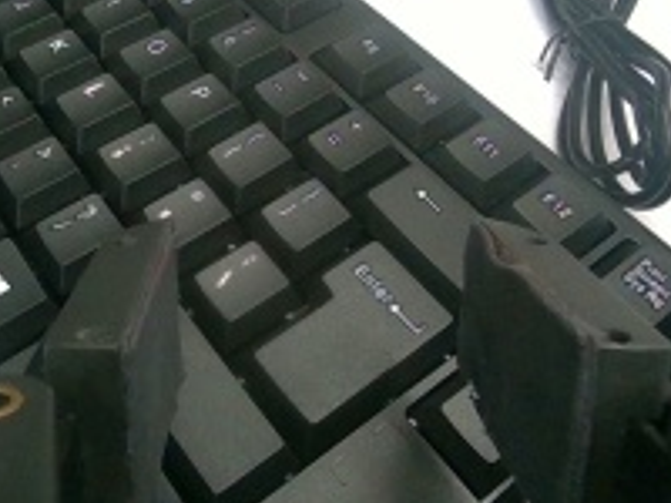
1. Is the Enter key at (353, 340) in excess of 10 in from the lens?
no
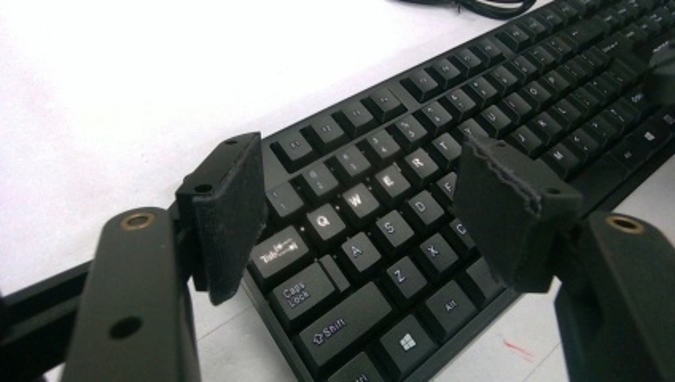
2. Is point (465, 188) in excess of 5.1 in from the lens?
no
